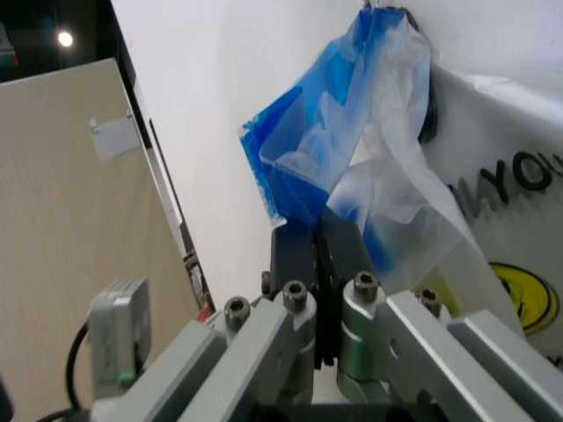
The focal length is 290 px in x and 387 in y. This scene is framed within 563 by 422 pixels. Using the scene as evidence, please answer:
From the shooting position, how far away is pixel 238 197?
2.134 feet

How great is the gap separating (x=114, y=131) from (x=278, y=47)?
2.085 meters

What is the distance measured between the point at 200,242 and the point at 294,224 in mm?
807

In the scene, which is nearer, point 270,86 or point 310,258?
point 310,258

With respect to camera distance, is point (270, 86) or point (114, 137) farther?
point (114, 137)

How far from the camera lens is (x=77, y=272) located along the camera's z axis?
1.848 meters

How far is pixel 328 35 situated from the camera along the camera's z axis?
0.372m

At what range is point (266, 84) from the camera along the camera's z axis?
489mm

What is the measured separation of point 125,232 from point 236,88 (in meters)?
1.801

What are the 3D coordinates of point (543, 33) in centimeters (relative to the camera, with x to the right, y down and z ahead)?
(21.1, -10.8, 22.5)

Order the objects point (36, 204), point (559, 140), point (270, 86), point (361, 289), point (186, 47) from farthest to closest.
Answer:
point (36, 204) → point (186, 47) → point (270, 86) → point (559, 140) → point (361, 289)

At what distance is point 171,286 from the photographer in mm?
2116

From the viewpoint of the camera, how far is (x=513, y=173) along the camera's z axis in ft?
0.815

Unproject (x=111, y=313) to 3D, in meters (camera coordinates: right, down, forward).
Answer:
(-0.102, 0.045, 0.174)

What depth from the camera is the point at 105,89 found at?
214.1 cm

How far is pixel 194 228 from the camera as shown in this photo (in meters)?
0.898

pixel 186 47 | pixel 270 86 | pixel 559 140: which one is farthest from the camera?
pixel 186 47

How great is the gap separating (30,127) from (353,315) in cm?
245.4

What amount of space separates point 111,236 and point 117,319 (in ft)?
6.863

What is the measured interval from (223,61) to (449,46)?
0.417 meters

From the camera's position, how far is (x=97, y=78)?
6.980 ft

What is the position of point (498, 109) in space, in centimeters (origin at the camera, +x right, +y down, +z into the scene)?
(19.0, -6.8, 24.3)
